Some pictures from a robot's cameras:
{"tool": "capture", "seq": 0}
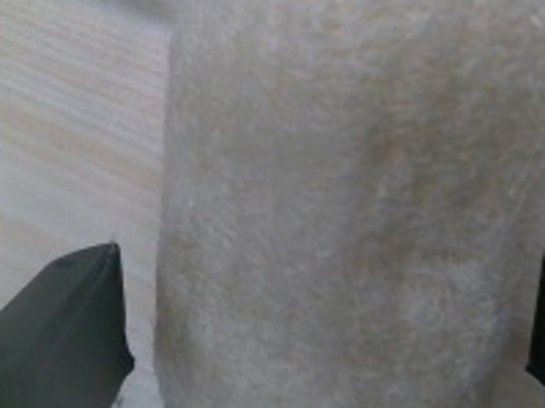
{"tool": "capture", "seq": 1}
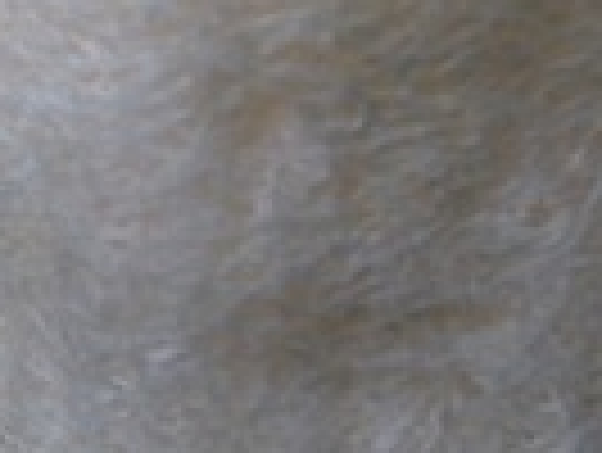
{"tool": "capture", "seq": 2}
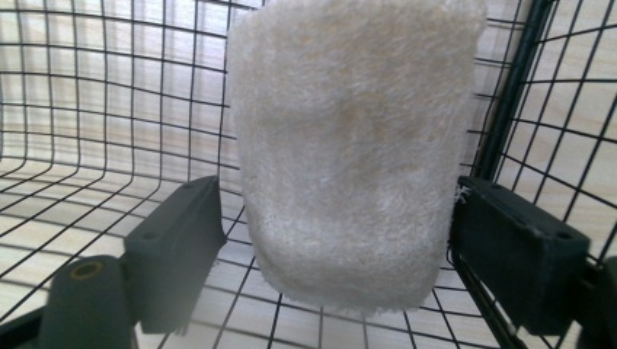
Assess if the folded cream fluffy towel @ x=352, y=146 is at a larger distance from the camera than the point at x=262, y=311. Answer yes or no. no
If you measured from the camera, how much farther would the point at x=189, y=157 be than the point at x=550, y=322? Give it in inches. approx. 3.0 inches
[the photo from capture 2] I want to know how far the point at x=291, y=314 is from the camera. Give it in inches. approx. 6.2 inches
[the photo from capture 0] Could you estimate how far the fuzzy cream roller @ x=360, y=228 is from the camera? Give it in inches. approx. 3.5 inches
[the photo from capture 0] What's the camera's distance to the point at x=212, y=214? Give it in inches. approx. 3.3 inches
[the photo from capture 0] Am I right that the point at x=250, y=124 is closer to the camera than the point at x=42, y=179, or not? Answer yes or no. yes
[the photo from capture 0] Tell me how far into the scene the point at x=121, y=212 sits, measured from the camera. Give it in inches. approx. 6.0 inches
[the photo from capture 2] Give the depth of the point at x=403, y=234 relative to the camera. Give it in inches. approx. 2.6 inches
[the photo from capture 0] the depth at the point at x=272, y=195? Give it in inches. approx. 3.6 inches
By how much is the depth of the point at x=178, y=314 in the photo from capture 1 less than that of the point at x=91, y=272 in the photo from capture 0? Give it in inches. 1.0 inches
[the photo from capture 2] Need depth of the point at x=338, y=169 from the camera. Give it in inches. approx. 2.4 inches
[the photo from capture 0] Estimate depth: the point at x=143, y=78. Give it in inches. approx. 5.8 inches
